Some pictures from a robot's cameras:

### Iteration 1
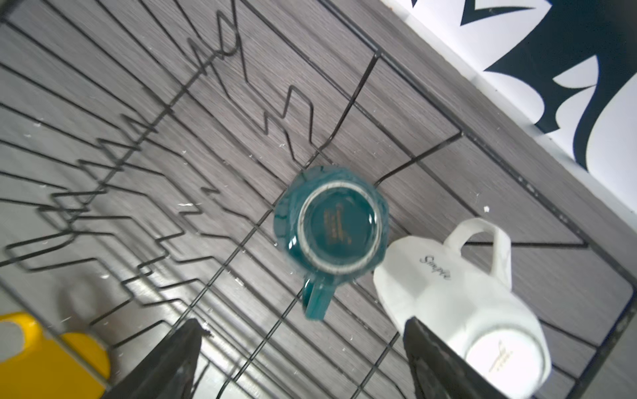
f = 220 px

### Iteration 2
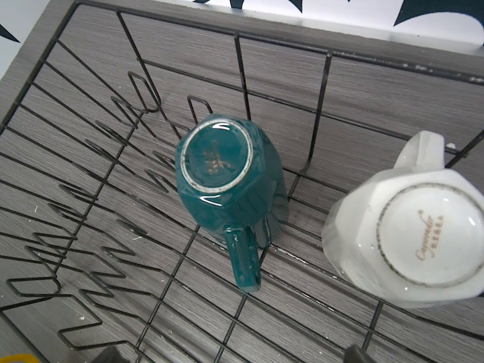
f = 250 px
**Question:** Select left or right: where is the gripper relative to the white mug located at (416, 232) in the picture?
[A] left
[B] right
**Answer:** [A] left

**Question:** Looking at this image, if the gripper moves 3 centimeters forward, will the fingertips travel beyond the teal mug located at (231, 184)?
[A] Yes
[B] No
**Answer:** [B] No

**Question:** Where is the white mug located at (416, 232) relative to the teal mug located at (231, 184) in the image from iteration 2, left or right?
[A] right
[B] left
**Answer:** [A] right

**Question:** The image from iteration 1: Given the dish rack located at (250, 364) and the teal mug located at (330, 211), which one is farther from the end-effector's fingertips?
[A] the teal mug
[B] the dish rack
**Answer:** [B] the dish rack

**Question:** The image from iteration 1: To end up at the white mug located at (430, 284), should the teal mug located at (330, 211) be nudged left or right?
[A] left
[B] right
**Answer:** [B] right

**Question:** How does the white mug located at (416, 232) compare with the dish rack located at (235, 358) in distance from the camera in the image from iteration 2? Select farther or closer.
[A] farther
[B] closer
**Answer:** [B] closer

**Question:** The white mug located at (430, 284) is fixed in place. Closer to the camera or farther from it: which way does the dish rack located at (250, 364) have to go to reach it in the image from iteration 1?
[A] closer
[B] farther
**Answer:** [A] closer

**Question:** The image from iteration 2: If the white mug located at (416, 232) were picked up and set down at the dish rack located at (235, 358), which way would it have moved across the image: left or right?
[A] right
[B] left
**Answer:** [B] left

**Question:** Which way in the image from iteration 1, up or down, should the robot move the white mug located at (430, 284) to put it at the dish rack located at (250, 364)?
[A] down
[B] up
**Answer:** [A] down

